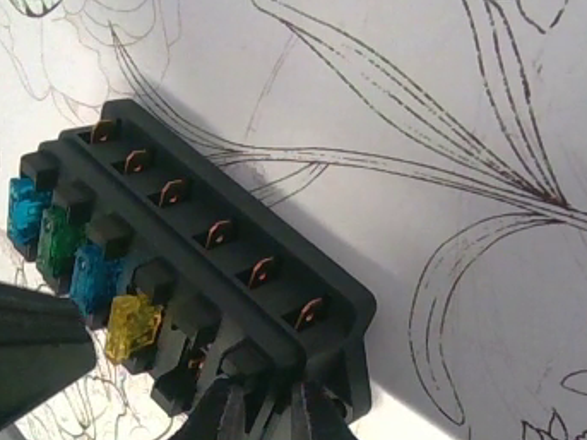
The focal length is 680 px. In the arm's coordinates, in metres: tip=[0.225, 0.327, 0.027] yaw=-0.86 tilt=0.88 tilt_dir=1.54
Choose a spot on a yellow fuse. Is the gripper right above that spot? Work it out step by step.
Yellow fuse: at (136, 319)
Going straight down, the gripper lands at: (321, 363)
Error right in the image ≈ -0.025 m
Error up in the image ≈ 0.015 m
Image right, in the arm's axes = (cos(yaw), sin(yaw)) = (cos(-0.86), sin(-0.86)) = (0.652, -0.758)
Image up, in the arm's axes = (-sin(yaw), cos(yaw)) = (0.758, 0.652)
Move = error right × image right + error up × image up = -0.025 × (0.652, -0.758) + 0.015 × (0.758, 0.652) = (-0.005, 0.029) m
Goal = tip + move = (0.225, 0.327) + (-0.005, 0.029) = (0.220, 0.356) m
Length of the move = √((-0.005)² + 0.029²) = 0.029 m
Lined up (within 0.02 m)? 0.029 ≥ 0.02, so no
